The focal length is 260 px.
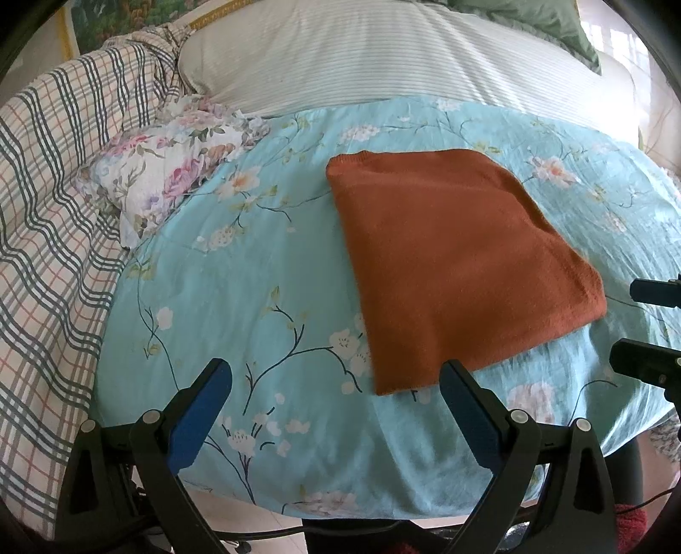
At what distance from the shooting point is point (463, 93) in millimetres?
464

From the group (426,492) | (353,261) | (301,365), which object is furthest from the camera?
(353,261)

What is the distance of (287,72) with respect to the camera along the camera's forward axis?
0.489m

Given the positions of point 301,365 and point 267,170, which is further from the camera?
point 267,170

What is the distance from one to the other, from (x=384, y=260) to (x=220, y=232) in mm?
259

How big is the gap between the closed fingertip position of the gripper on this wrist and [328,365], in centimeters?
8.4

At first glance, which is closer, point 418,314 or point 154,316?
point 418,314

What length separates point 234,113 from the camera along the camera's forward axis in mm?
563

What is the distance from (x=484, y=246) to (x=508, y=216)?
0.053 m

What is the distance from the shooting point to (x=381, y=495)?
0.494ft

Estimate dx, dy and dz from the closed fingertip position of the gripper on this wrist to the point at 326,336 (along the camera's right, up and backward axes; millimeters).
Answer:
(-7, -9, -96)

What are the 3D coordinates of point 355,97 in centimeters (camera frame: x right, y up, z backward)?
(4.9, 46.5, -52.6)

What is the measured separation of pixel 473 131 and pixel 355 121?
0.827 ft

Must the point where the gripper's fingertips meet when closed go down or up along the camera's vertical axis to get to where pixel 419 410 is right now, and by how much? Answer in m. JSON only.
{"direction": "down", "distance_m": 0.055}

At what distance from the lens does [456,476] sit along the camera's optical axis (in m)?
0.138

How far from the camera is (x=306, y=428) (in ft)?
0.589

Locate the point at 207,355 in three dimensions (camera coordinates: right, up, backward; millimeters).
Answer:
(-125, -67, -232)

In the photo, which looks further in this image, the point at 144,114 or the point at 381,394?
the point at 144,114

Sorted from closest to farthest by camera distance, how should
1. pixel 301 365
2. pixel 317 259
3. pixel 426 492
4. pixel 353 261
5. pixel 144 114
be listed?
pixel 426 492 < pixel 301 365 < pixel 353 261 < pixel 317 259 < pixel 144 114

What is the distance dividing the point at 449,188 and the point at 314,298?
196 millimetres

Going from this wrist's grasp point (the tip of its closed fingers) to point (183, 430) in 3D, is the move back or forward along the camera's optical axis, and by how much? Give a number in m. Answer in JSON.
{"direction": "back", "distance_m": 0.067}

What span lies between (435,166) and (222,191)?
0.371m

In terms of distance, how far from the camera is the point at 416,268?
0.214m

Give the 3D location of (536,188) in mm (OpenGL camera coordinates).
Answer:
(328, 160, -314)

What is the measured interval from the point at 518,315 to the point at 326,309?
170 millimetres

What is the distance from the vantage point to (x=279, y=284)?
27.6 centimetres

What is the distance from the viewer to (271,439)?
17.7cm
